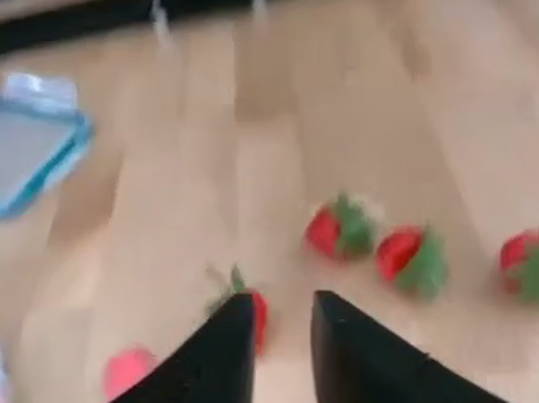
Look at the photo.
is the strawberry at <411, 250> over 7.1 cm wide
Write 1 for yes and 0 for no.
0

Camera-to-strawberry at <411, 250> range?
It's roughly 26.4 cm from the lens.

